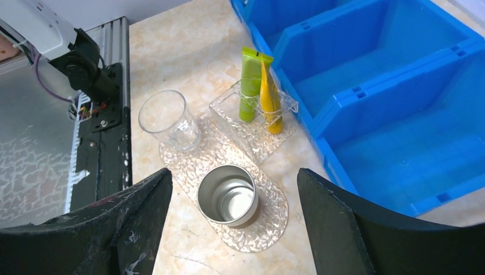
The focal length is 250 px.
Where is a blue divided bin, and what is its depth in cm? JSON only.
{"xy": [400, 143], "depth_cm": 37.8}
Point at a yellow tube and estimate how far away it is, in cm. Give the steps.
Position in the image: (268, 94)
Edges: (259, 98), (278, 94)
Apparent span = √((278 − 259)² + (98 − 94)²) = 19 px
True span ≈ 2.7 cm
Depth = focal length × true span / apparent span = 250 × 2.7 / 19 = 35.5 cm
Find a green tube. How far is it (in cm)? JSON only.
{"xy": [253, 57], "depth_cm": 33.6}
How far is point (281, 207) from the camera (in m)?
0.37
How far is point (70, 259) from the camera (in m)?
0.06
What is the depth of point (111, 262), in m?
0.08
